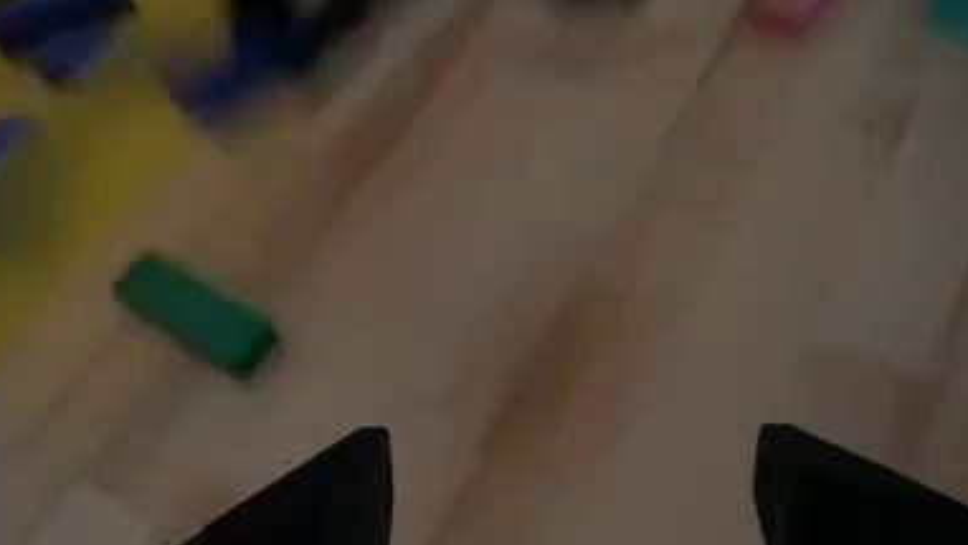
Test: the green block seen at (226, 335) width greater than 1.3 centimetres?
Answer: Yes.
What's the camera depth reading for the green block seen at (226, 335)? I need it in cm. Tell me briefly.
Answer: Roughly 33.6 centimetres from the viewpoint.
